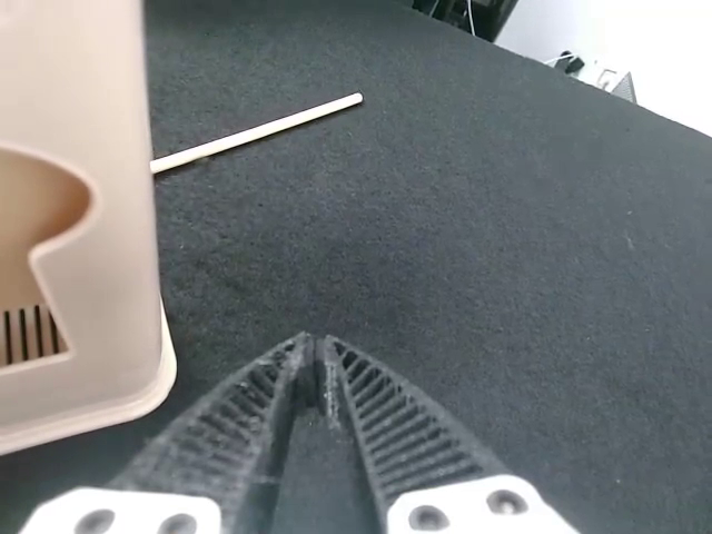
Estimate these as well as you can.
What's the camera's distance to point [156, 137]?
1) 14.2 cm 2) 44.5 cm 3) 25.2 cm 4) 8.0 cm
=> 3)
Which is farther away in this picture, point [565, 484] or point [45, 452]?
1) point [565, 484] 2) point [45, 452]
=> 1)
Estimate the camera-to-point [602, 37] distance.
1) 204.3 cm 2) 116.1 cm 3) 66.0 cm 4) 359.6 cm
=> 2)
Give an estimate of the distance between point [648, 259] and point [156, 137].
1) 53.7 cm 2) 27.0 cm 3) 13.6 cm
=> 2)
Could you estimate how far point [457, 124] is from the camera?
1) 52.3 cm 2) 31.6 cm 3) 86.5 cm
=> 2)
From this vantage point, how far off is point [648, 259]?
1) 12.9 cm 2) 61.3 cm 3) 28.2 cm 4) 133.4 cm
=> 3)
